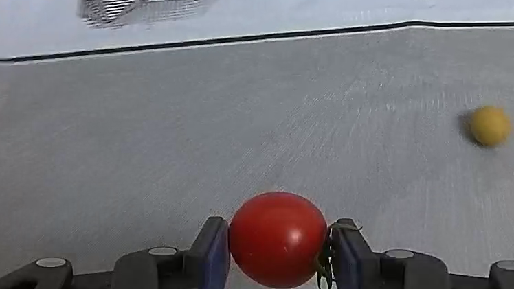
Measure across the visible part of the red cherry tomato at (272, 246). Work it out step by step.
Actual size ≈ 2.8 cm
Edges: (261, 283), (289, 193)
Apparent size = √((289 − 261)² + (283 − 193)²) = 94 px
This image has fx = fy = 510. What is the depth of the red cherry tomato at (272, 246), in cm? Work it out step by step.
Distance from the camera = focal length × actual size / apparent size = 510 × 2.8 / 94 = 15.2 cm
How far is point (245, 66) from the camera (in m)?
0.357
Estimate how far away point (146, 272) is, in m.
0.092
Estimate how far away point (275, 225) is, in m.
0.140
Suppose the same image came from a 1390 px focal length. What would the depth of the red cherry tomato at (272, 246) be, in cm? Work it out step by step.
Distance from the camera = focal length × actual size / apparent size = 1390 × 2.8 / 94 = 41.4 cm
